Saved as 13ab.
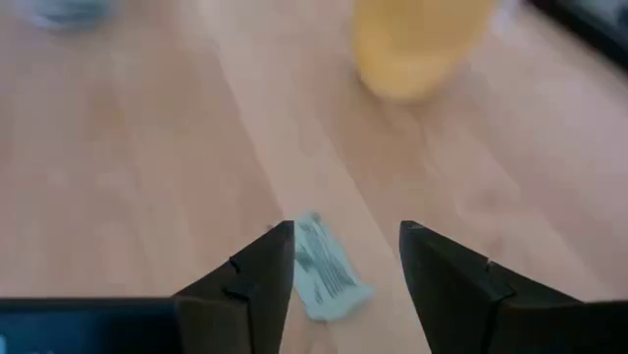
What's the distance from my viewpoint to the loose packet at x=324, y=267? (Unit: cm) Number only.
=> 15.5
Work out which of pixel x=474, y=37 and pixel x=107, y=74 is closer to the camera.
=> pixel x=474, y=37
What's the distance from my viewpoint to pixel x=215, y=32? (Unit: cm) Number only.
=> 25.8
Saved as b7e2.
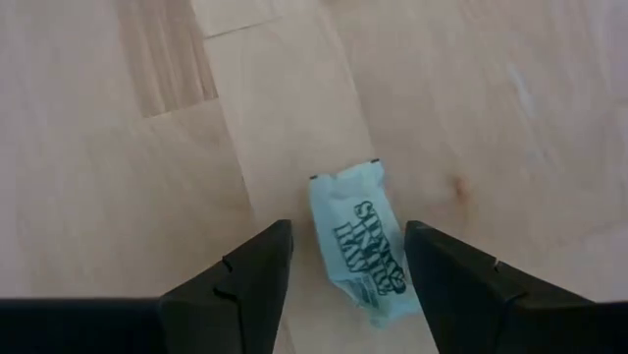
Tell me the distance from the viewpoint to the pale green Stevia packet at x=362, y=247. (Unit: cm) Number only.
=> 10.0
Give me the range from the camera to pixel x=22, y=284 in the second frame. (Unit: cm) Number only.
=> 9.7
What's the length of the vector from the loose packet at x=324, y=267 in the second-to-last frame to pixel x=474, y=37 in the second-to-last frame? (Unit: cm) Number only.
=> 14.9
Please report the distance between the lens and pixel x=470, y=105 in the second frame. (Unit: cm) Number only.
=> 11.1
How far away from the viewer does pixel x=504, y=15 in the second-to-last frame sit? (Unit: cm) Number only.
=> 29.4
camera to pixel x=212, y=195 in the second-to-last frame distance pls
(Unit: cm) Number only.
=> 17.6
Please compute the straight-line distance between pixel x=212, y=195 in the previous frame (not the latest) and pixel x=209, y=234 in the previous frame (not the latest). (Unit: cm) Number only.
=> 2.3
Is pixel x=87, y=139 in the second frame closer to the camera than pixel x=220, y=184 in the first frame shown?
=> yes
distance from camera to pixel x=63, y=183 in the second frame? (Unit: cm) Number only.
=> 9.9
